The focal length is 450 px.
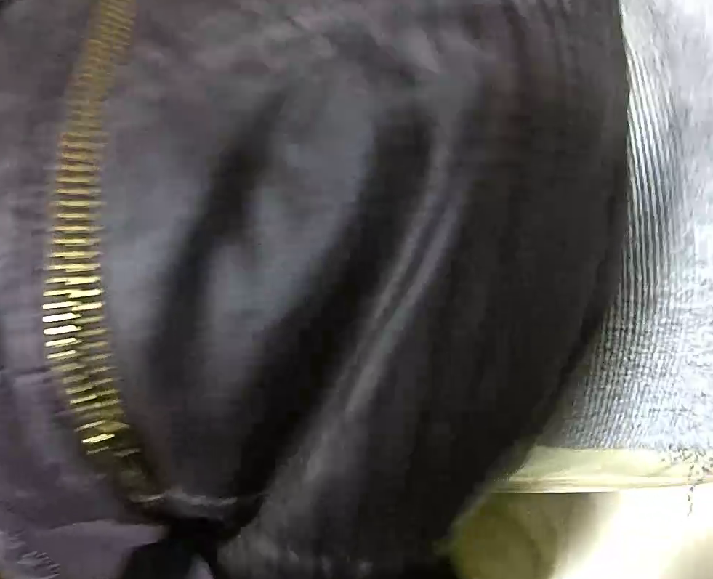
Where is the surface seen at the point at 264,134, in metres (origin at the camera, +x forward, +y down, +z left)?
(0.076, -0.029, 0.015)

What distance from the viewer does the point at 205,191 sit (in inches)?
2.93

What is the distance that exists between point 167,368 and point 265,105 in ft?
0.171

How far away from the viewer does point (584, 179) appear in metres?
0.080

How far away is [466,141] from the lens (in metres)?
0.076

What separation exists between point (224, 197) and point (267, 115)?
0.057 feet

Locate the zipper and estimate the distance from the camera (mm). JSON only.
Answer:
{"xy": [80, 255], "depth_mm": 74}

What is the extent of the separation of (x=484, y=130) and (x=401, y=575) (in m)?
0.091

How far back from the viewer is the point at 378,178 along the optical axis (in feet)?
0.248

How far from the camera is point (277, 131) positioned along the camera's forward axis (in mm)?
76

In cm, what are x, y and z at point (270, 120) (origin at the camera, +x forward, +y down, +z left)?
(7.6, -3.1, 1.4)

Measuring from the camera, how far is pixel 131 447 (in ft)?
0.255

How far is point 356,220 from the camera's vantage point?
76 millimetres

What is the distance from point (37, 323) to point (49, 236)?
1.8 cm

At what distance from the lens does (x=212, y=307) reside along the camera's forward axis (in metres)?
0.076
